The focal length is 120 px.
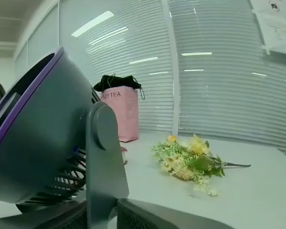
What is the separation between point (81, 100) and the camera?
0.276 feet

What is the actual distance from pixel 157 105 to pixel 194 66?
0.305m

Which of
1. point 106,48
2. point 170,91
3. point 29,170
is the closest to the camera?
point 29,170

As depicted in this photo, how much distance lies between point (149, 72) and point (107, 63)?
1.105ft

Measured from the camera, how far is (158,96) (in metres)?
0.751

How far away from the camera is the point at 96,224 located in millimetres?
66

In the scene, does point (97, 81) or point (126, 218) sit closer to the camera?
point (126, 218)

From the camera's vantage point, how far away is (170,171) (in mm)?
298

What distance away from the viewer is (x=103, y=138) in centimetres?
8.8

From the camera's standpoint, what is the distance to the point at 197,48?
2.170ft

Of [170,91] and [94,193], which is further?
[170,91]

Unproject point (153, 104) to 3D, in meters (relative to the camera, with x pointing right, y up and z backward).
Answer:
(0.068, 0.063, -0.765)

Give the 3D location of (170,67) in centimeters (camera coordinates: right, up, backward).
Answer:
(16.8, 27.5, -71.3)

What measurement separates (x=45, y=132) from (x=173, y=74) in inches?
28.79

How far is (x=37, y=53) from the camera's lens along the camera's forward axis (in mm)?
1257

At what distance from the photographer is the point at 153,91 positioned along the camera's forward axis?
758 mm

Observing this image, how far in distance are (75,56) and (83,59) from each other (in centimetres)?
13.7
